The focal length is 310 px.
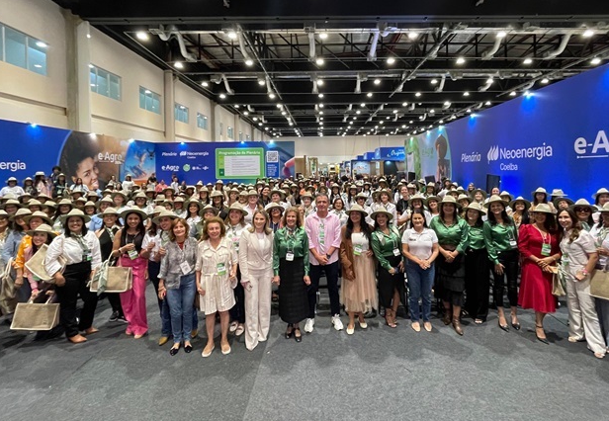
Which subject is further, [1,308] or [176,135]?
[176,135]

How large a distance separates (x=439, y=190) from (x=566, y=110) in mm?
4332

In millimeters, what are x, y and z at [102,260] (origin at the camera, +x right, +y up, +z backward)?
(-2630, -635, -4437)

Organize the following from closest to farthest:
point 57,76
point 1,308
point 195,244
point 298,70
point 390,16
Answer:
point 195,244 → point 1,308 → point 390,16 → point 57,76 → point 298,70

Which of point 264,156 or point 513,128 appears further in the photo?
point 264,156

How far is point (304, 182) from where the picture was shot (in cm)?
1187

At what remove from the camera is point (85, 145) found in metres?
10.3

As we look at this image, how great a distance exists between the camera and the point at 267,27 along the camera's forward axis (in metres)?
8.31

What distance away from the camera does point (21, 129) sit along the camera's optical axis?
8.47 metres

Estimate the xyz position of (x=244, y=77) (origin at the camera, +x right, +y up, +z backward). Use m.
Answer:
(-2.52, 5.82, -13.46)

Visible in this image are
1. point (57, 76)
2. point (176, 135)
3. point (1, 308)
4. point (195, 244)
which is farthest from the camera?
point (176, 135)

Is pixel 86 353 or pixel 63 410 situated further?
pixel 86 353

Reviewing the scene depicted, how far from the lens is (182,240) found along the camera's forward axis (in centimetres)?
372

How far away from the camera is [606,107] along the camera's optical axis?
16.0ft

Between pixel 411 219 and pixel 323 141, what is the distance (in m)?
35.0

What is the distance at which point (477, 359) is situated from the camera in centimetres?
331

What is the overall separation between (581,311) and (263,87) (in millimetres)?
15709

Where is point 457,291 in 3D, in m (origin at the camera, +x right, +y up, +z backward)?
(1.99, -1.03, -3.91)

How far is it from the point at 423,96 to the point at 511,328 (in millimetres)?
16472

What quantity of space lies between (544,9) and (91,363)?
34.1 ft

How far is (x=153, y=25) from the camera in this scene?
8.59 meters

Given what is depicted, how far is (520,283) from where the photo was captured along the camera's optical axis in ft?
12.2

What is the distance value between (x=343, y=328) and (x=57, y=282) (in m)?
3.41
